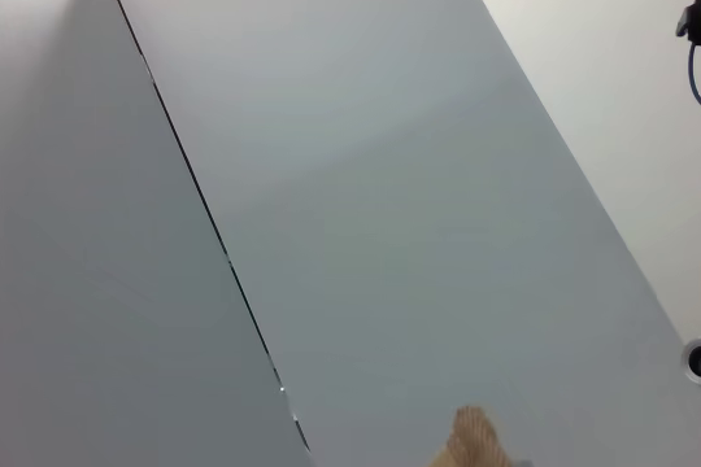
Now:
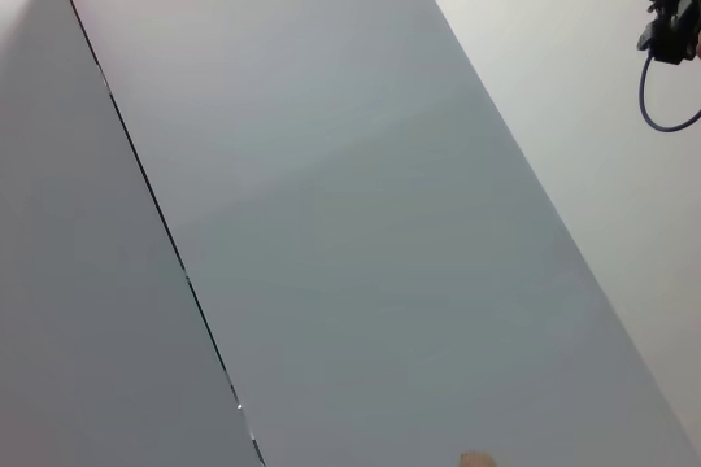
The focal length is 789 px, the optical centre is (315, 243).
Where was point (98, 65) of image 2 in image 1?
[141, 56]
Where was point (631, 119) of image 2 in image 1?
[679, 101]
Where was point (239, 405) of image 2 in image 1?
[282, 387]
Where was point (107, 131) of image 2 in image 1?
[150, 121]
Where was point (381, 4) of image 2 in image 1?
out of view
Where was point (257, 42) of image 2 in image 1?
[297, 29]
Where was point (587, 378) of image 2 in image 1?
[630, 364]
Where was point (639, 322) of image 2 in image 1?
[686, 307]
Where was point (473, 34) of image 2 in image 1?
[515, 16]
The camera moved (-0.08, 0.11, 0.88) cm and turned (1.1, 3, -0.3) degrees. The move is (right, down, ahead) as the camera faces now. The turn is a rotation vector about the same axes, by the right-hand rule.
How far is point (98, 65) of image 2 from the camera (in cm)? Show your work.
In image 1: (141, 56)
Lens distortion: small
With the camera's turn undone = (141, 56) rotated by (-1.1, -3, 0.3) degrees = (99, 69)
Disparity in y = 69 - 65 = 4 px, too small to triangulate
Estimated depth ~ 106.6 cm
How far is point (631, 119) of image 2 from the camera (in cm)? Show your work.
In image 1: (679, 101)
Lens distortion: small
With the camera's turn undone = (679, 101) rotated by (-1.1, -3, 0.3) degrees = (630, 121)
Disparity in y = 121 - 119 = 2 px, too small to triangulate
Estimated depth ~ 219.7 cm
